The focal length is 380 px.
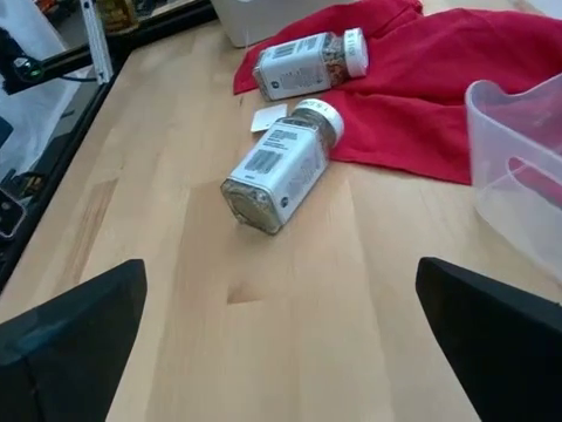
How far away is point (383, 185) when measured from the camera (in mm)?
289

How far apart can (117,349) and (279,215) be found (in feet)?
0.627

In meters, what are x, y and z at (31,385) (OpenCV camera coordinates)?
(-0.041, 0.028, 0.058)

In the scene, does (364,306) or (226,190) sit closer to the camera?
(364,306)

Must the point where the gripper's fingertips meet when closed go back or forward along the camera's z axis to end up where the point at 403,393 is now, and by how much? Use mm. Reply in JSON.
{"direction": "forward", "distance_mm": 89}

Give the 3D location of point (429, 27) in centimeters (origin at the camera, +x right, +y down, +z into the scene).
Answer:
(12.5, -15.6, 33.7)

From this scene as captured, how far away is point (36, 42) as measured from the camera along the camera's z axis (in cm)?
276.5

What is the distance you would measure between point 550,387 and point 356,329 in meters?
0.161

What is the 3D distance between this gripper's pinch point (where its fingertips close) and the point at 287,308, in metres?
0.143

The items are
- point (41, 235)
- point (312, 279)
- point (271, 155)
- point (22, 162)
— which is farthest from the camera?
point (22, 162)

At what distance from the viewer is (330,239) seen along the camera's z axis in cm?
27.1

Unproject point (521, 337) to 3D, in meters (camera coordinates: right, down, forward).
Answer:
(0.045, 0.023, 0.075)

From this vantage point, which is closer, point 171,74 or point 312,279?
point 312,279

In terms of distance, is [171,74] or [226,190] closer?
[226,190]

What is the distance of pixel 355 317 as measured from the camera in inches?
9.11

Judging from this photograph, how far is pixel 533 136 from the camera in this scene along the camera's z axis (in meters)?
0.256

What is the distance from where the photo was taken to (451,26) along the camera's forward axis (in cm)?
32.1

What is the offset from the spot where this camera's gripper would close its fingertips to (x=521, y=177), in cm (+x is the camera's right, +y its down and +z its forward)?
(11.1, -3.4, 7.8)

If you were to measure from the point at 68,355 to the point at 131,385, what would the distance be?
0.199 m

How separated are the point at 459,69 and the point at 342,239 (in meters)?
0.170

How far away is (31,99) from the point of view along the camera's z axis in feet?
8.011

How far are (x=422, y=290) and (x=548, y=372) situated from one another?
4.1 centimetres

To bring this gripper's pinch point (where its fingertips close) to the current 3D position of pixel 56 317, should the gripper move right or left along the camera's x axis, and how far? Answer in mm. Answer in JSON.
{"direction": "left", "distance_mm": 43}

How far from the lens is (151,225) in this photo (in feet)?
1.092

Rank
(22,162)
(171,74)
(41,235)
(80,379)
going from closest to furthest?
(80,379)
(41,235)
(171,74)
(22,162)

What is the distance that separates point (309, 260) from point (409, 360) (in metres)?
0.087

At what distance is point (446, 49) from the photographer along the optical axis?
1.050 feet
